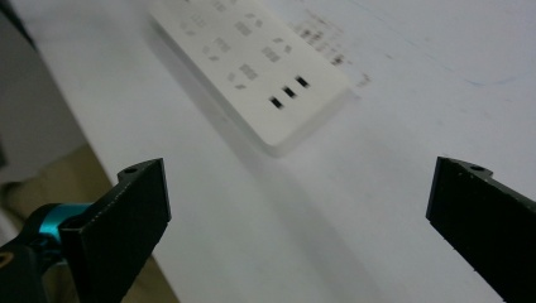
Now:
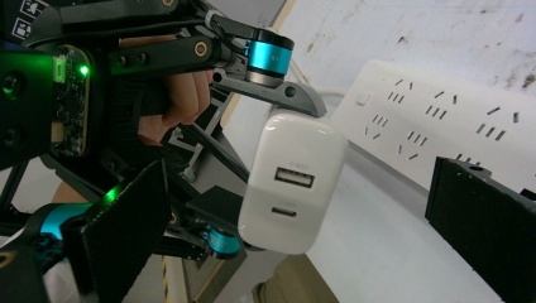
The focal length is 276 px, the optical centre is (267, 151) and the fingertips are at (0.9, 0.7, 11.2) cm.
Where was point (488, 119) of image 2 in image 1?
[272, 44]
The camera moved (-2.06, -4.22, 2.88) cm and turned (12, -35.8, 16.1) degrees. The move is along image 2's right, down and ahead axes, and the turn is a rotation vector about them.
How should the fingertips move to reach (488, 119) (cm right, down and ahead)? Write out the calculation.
Match in image 1: (272, 44)
Lens distortion: small
With the camera's turn undone = (272, 44) rotated by (-12, 35.8, -16.1) degrees = (434, 69)
Shift in x = 434 − 488 = -54 px
Pixels from centre = 434 − 267 = 167 px
Depth = (focal length × move right − pixels from centre × move ahead) ÷ shift = (276 × (-2.06) − 167 × 2.88) ÷ (-54) = (-568.56 − 480.96) ÷ (-54) = -1049.52 ÷ (-54) = 19.4 cm
Right of the camera ≈ 15.7 cm
Down from the camera ≈ -2.3 cm
Offset = (right, down, depth) − fingertips = (15.7, -2.3, 19.4) − (0.9, 0.7, 11.2) = (14.8, -3.0, 8.2) cm
Would closing now pinch that exact spot? no
